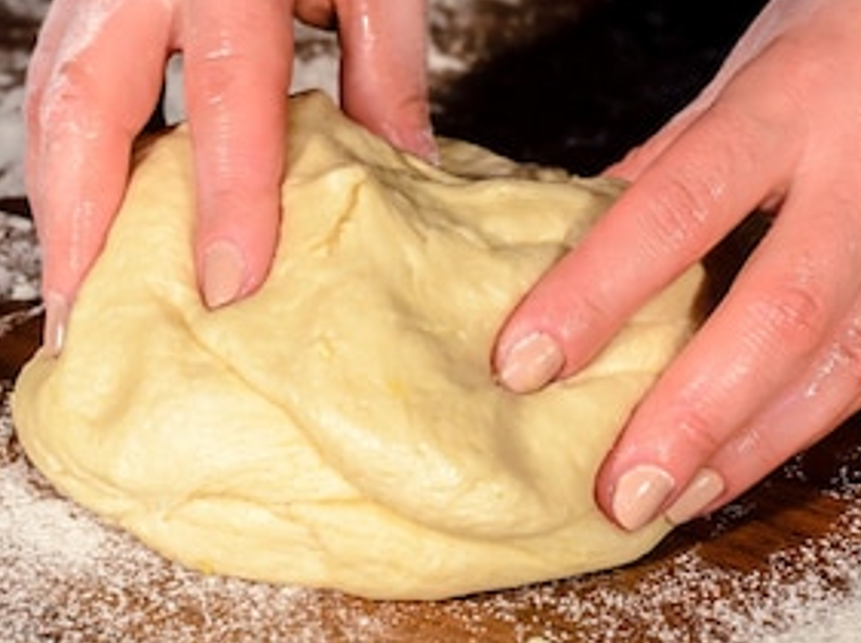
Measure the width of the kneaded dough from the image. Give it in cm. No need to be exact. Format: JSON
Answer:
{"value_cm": 14}
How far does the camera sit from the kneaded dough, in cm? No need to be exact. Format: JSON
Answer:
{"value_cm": 70}
